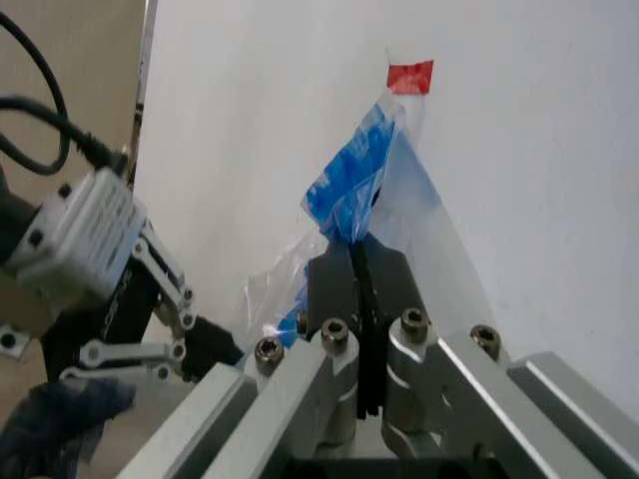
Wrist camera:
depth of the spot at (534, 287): 24.5 cm
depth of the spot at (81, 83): 171.2 cm
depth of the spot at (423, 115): 31.6 cm
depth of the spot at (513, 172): 25.9 cm
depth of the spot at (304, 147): 42.9 cm
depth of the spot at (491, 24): 27.8 cm
